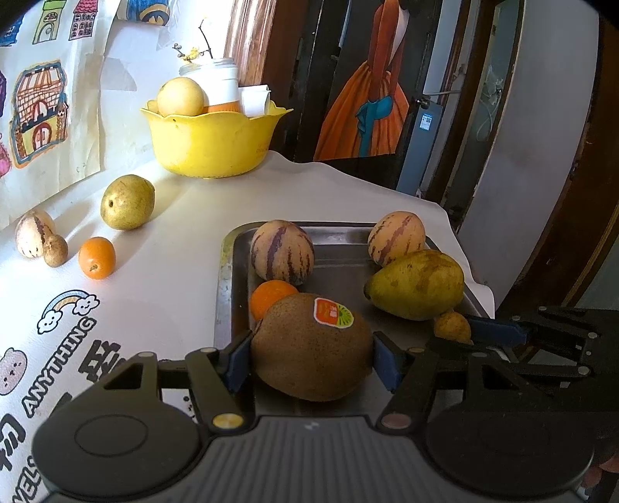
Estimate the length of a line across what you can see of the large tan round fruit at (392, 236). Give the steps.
Physical size: about 5.2 cm
Opposite edges: (368, 248), (422, 223)
Size in pixels = sqrt((422 - 368)^2 + (248 - 223)^2) = 60 px
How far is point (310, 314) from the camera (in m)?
0.131
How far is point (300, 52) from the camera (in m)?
0.522
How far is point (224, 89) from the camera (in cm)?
29.6
